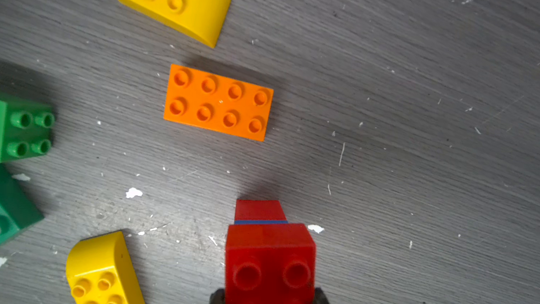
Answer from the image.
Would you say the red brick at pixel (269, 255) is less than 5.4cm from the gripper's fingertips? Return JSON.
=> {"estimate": true}
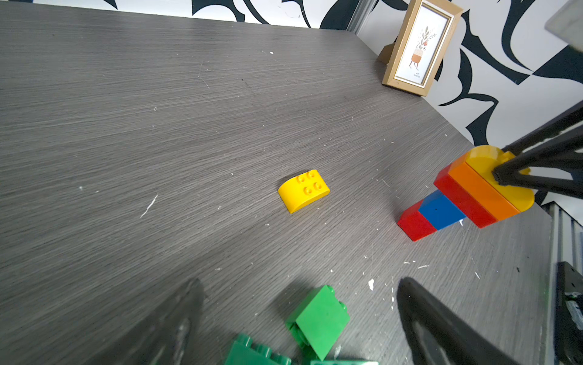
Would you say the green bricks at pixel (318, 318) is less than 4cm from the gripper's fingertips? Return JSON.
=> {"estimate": false}
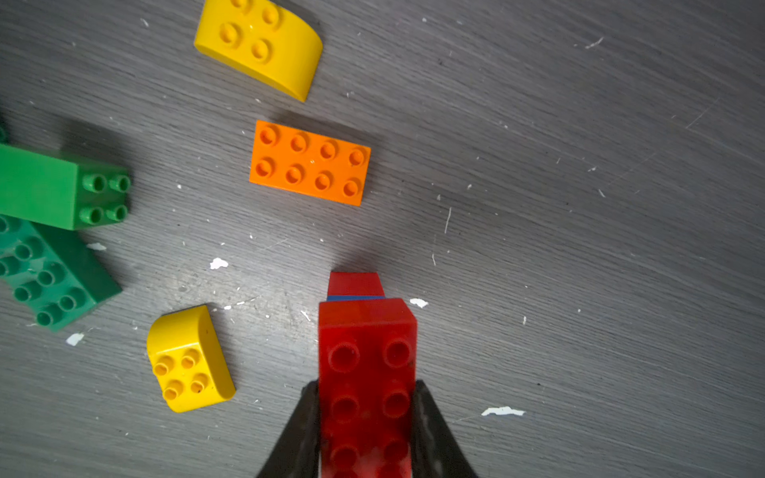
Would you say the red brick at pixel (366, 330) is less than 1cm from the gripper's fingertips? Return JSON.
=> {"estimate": false}
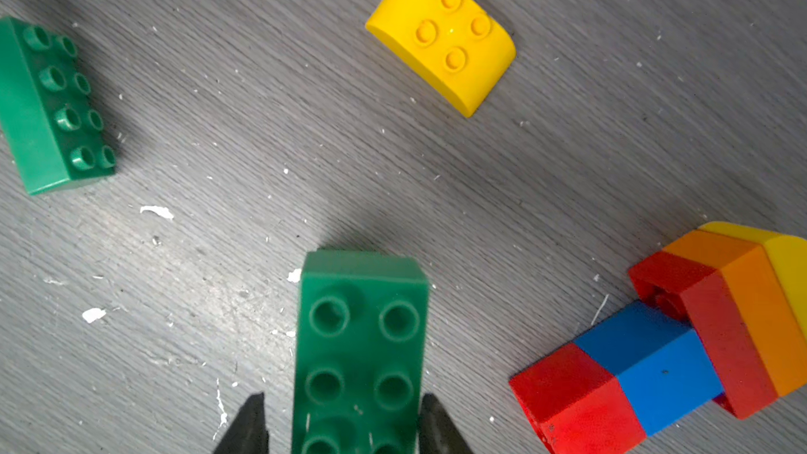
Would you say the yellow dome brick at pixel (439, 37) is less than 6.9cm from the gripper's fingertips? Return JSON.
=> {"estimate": false}
